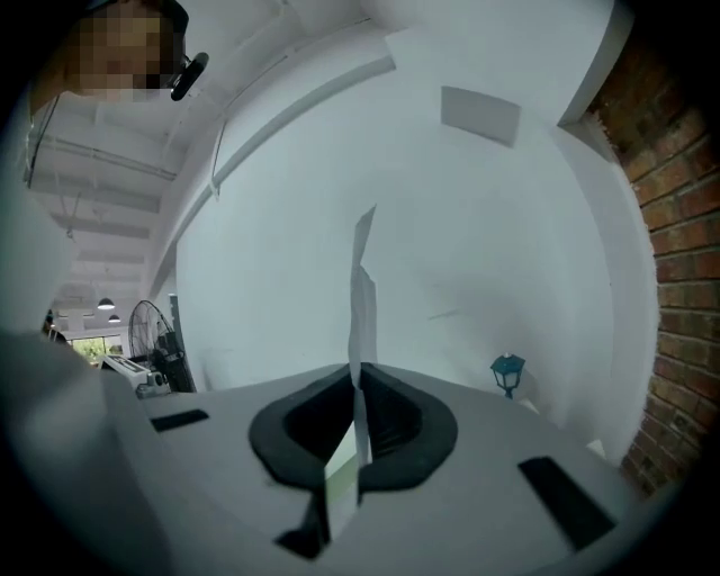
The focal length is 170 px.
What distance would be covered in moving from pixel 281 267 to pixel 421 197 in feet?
1.756

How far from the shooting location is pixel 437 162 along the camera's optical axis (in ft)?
1.367

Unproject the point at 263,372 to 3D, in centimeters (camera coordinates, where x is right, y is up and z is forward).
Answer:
(-43.2, -39.9, 65.2)

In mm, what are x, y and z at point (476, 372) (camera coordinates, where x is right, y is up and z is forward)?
(309, -237, 371)

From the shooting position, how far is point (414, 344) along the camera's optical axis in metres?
0.437

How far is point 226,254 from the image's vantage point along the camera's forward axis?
0.778m

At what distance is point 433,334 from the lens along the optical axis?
1.378ft

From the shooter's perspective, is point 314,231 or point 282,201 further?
point 282,201

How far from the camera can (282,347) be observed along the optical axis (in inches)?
23.88

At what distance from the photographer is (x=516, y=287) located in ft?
1.124

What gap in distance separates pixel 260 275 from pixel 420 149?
75.5 cm

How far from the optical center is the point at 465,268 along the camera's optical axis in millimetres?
395

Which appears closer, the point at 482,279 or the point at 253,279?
the point at 482,279

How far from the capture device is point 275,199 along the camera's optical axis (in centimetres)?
64.6

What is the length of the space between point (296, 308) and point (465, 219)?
0.598 m

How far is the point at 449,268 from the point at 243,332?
2.903ft

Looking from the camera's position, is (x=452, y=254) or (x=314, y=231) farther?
(x=314, y=231)
